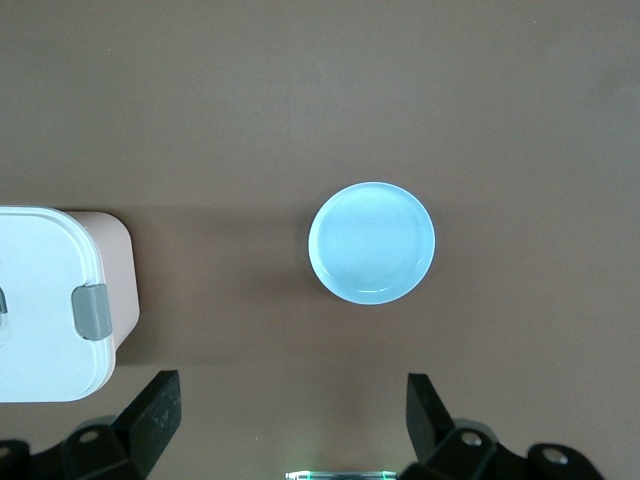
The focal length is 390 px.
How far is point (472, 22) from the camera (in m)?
0.525
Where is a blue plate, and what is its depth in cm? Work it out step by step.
Pixel: (372, 235)
Edge pixels: (327, 287), (415, 199)
Apparent size = sqrt((415 - 327)**2 + (287 - 199)**2) = 124 px
Actual size ~ 18.2 cm
Distance from the camera = focal length * actual size / apparent size = 390 * 18.2 / 124 = 57.2 cm
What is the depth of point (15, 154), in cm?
55.7
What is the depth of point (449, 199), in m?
0.575
